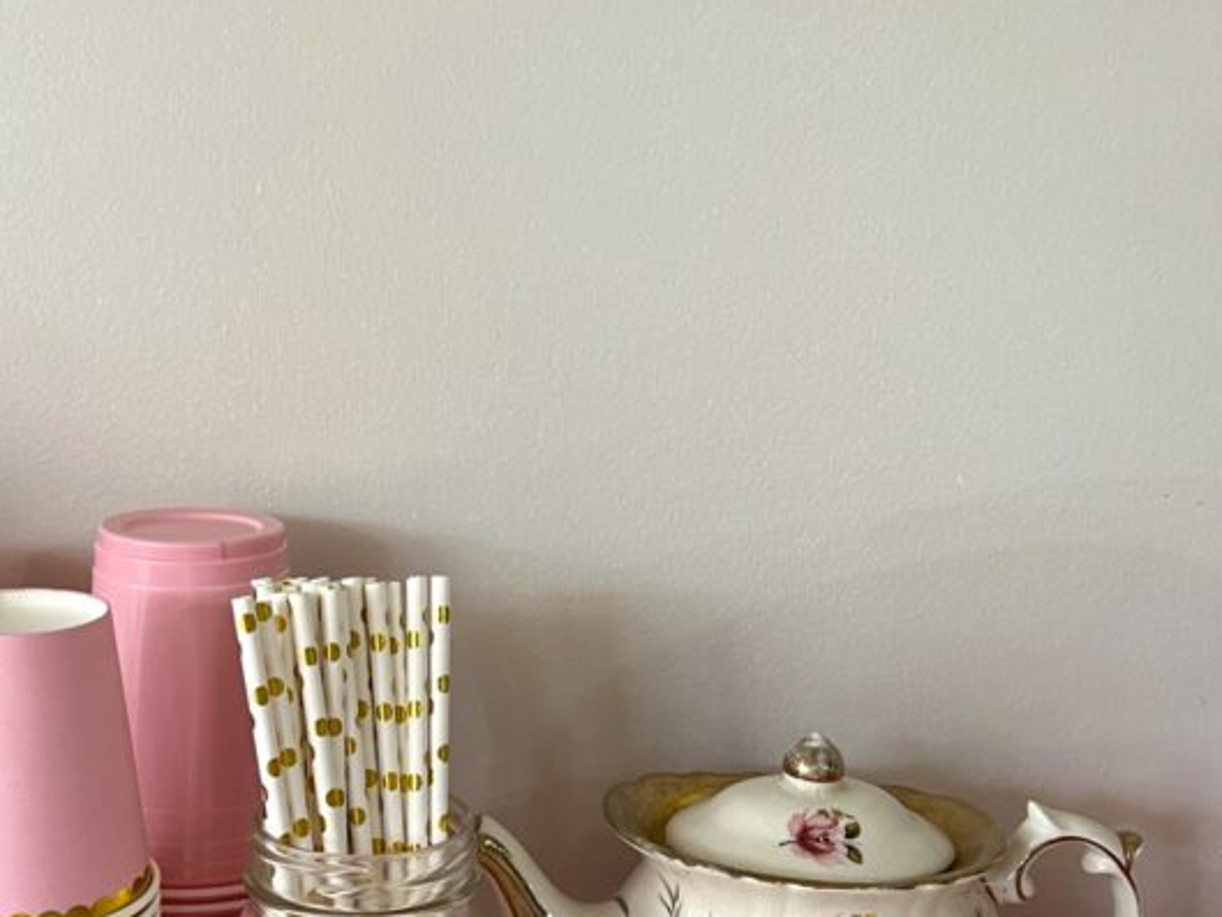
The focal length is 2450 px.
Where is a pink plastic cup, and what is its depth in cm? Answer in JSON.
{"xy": [190, 673], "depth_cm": 81.8}
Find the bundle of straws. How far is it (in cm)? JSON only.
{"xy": [354, 807], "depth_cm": 76.7}
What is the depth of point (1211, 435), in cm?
87.8
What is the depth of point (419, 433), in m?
0.864
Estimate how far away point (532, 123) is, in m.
0.836
